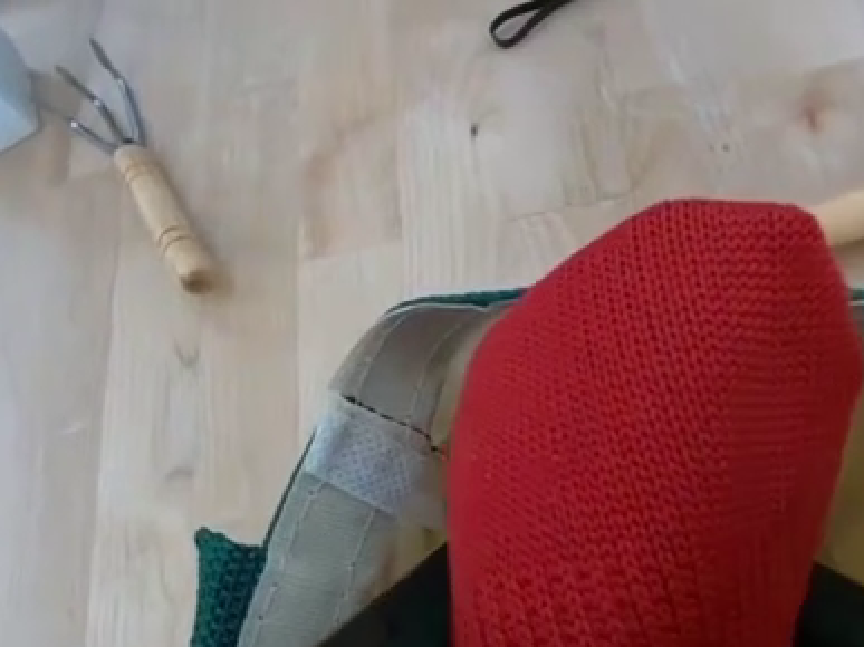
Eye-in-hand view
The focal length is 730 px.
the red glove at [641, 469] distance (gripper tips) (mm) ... 45
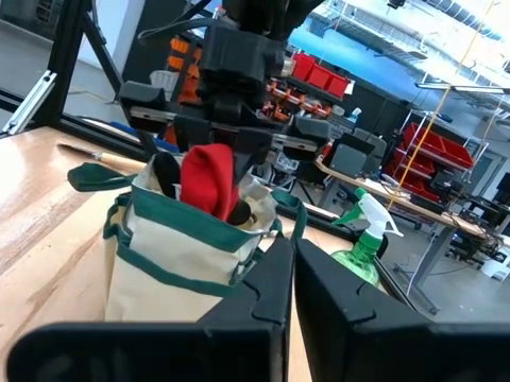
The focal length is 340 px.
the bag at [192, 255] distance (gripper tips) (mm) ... 150
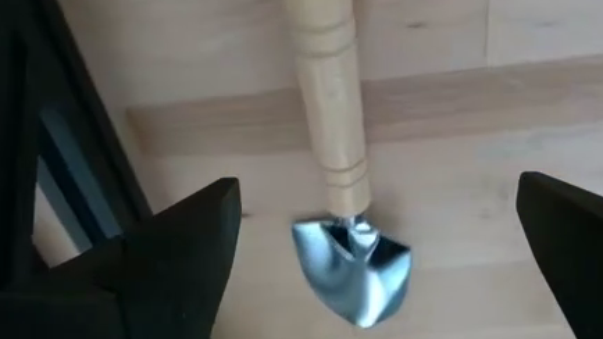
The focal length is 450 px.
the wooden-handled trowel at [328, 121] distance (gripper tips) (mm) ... 47
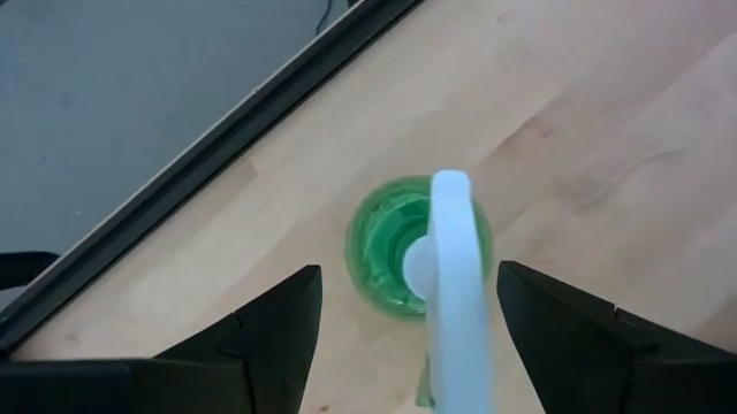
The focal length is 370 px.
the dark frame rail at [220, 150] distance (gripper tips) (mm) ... 190
